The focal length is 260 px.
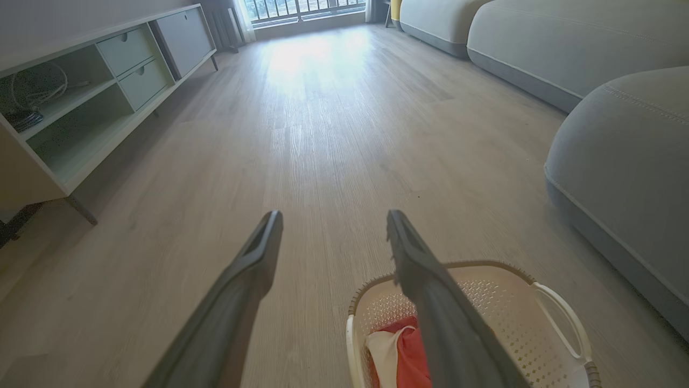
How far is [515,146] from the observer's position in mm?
898

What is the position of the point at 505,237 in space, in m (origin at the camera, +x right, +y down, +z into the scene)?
(0.395, 0.125, 0.630)

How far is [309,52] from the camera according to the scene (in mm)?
2359

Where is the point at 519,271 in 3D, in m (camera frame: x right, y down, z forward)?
(0.274, 0.132, 0.399)

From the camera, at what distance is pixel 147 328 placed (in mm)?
576

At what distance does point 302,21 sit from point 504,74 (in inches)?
102.05

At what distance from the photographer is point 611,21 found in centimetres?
76.6

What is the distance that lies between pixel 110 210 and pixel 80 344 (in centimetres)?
52.2

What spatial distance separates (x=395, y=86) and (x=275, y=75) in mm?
959

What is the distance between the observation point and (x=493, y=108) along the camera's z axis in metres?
1.13

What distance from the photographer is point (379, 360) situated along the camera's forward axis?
427mm

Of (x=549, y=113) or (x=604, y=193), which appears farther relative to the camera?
(x=549, y=113)

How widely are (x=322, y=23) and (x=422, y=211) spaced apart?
3.13 m

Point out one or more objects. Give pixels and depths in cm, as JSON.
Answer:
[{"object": "clothing", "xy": [401, 352], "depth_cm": 41.6}, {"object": "low pale-green media cabinet", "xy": [70, 102], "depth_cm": 85.2}, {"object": "basket", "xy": [517, 318], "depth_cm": 42.0}]

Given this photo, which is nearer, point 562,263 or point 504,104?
point 562,263

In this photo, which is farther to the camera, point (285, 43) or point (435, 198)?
point (285, 43)

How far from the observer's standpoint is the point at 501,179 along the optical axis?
0.78m

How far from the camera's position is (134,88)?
45.75 inches
